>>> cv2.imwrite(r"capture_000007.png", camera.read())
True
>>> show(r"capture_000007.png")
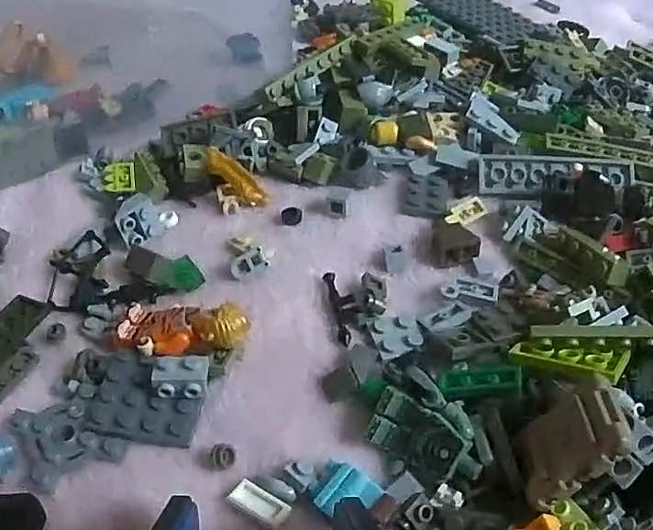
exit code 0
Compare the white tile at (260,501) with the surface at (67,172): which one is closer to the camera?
the white tile at (260,501)

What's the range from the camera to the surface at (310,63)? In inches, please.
12.8 inches

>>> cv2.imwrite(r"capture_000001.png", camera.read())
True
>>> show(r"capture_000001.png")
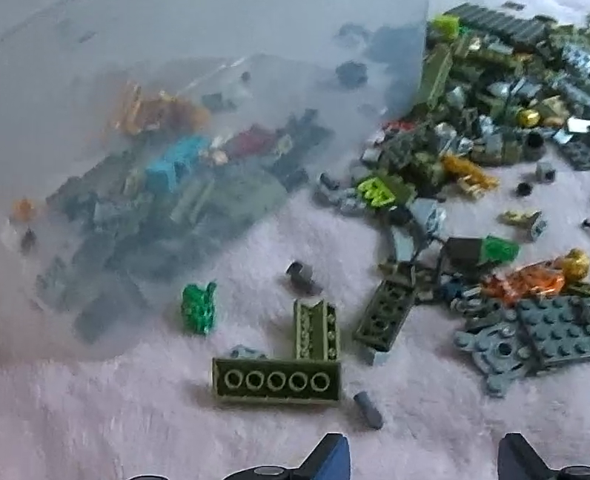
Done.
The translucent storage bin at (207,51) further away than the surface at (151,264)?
no

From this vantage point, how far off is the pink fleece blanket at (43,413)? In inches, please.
8.3 inches

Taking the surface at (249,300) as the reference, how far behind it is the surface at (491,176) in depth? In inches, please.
1.5 inches

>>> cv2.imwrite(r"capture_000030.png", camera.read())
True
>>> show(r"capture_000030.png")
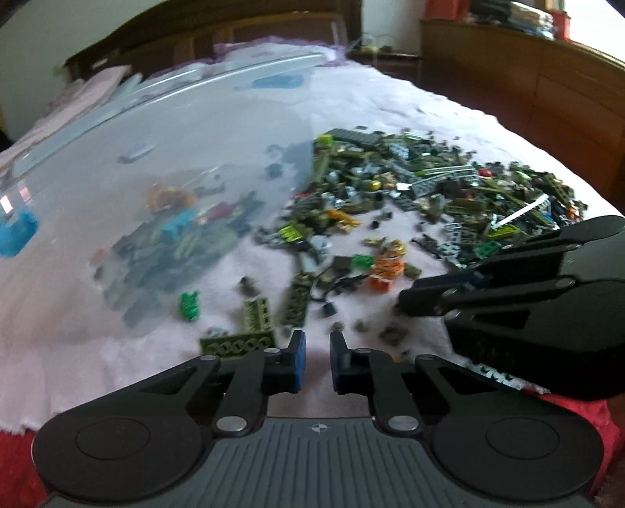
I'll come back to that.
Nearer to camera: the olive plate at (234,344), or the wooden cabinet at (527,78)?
the olive plate

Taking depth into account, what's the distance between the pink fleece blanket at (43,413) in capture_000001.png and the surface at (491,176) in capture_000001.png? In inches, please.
9.7 inches

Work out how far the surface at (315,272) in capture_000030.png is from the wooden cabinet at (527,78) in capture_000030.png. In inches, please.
60.1 inches

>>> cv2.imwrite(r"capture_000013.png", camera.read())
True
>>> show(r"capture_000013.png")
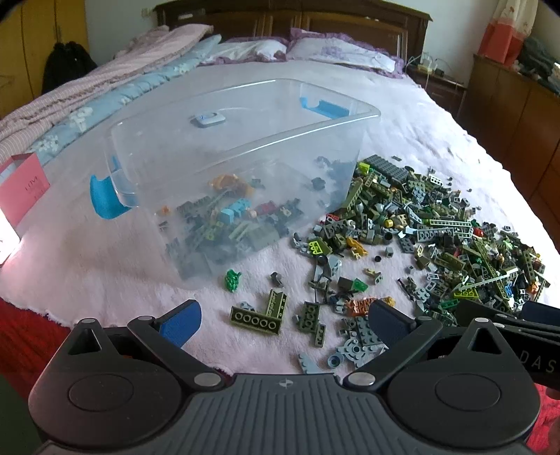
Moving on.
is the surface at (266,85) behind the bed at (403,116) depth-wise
no

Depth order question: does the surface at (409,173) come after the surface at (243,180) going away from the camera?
yes

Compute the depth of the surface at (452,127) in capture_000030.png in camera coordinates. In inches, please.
18.6 inches

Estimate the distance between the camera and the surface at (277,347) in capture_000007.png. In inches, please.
8.5 inches

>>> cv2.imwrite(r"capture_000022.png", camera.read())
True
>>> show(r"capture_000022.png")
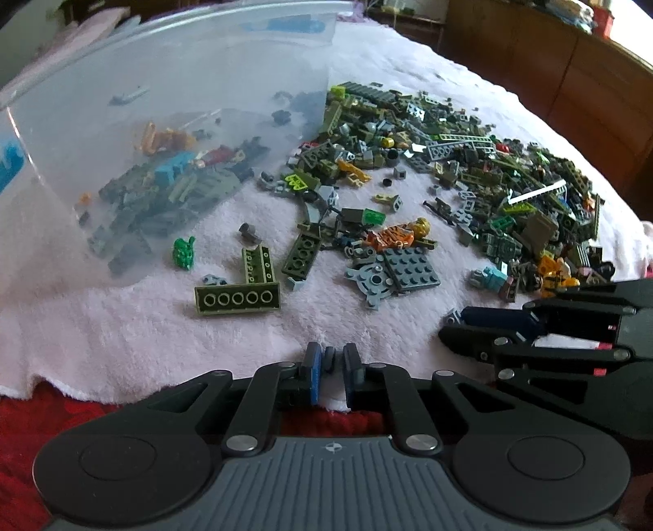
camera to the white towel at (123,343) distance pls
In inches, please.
5.7 inches

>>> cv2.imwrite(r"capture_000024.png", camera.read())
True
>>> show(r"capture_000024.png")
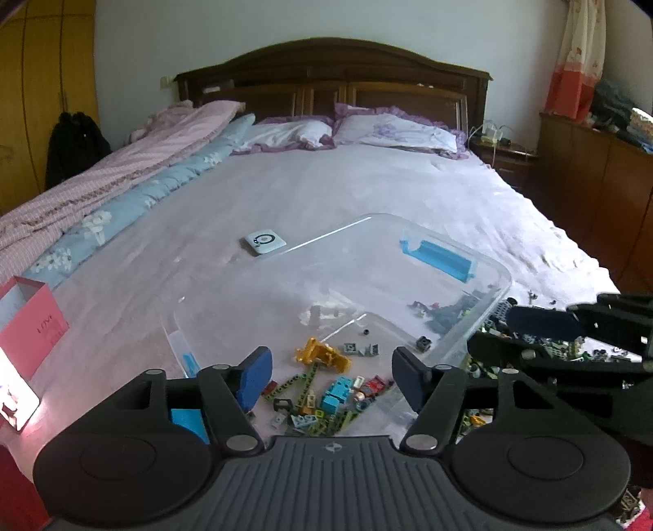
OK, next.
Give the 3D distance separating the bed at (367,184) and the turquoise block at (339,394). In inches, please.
29.7 inches

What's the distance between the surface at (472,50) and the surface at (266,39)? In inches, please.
53.0 inches

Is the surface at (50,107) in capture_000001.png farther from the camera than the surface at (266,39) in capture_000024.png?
no

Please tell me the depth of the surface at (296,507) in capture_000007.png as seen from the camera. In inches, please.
7.0 inches

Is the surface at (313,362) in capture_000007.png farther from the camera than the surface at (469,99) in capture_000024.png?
no

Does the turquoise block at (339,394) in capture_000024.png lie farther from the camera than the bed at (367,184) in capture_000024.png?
no

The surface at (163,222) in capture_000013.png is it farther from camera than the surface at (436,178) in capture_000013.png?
no

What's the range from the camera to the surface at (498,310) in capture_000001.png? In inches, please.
8.5 inches

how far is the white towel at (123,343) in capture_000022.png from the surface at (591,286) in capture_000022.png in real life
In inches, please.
11.1 inches

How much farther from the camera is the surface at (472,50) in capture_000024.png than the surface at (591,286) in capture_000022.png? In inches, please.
50.2 inches

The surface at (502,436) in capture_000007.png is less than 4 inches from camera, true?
no

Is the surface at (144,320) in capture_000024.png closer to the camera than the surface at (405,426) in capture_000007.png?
no

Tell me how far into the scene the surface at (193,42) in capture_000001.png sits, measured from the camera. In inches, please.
7.3 inches

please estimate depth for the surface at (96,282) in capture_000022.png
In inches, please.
6.6 inches

